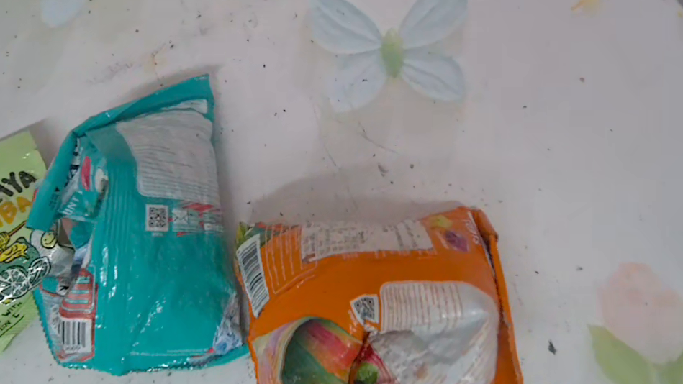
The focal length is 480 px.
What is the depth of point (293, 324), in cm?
20.4
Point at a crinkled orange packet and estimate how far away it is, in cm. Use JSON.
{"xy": [380, 313], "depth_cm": 18.7}
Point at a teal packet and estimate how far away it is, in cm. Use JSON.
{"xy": [135, 295], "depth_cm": 22.8}
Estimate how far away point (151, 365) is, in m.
0.247
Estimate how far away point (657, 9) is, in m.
0.294
